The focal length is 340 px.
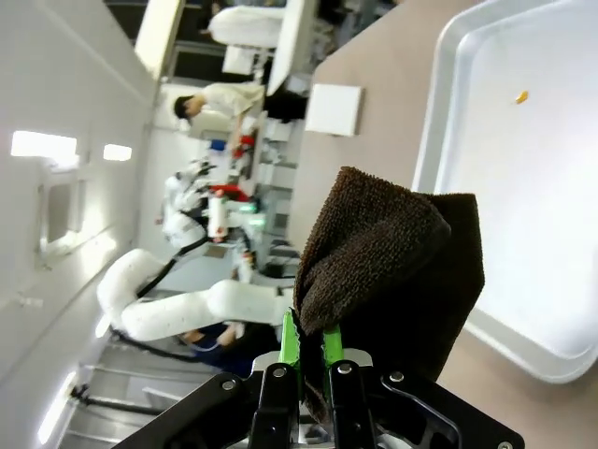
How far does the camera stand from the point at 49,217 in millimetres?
2386

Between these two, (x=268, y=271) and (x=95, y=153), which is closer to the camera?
(x=268, y=271)

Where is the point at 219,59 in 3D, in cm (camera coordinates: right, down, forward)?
(-149.3, -319.0, 572.0)

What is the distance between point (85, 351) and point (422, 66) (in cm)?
435.5

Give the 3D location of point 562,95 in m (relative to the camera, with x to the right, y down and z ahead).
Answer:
(0.242, -0.124, 0.230)

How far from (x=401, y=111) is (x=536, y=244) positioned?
0.346 m

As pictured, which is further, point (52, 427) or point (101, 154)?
point (101, 154)

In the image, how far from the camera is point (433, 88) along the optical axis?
39.8 cm

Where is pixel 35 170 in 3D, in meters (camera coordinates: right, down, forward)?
(-2.034, -0.463, 2.058)

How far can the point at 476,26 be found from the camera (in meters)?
0.334

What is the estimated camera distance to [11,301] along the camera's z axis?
1802mm

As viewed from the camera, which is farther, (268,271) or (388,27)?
(268,271)

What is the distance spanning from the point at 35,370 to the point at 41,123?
2.035 m

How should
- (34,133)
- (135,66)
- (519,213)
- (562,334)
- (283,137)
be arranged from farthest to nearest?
(283,137), (135,66), (34,133), (519,213), (562,334)

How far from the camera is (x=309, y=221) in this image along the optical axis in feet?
3.115

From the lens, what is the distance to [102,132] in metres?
3.412

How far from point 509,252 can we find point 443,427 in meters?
0.276

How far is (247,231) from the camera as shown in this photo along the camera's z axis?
2.456m

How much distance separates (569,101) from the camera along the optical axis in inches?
8.74

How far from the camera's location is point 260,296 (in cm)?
97.1

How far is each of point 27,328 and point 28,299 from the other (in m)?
0.285

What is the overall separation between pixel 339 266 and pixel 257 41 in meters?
4.092

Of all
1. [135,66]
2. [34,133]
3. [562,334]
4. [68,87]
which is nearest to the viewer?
[562,334]
